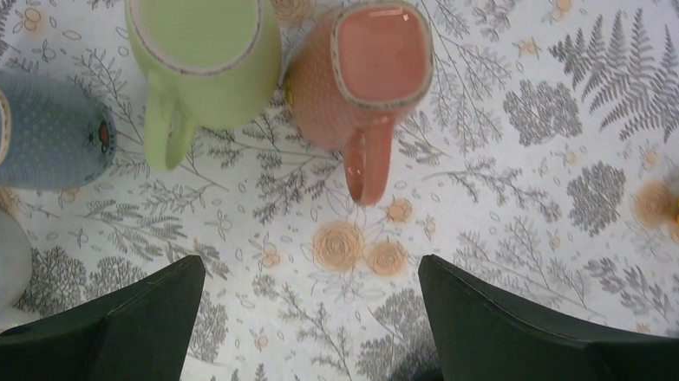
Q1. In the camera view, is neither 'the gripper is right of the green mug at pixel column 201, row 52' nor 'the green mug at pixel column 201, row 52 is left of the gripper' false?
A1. yes

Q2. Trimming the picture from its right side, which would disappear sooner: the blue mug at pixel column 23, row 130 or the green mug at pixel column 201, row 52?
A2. the green mug

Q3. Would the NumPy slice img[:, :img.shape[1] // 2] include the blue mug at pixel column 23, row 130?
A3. yes

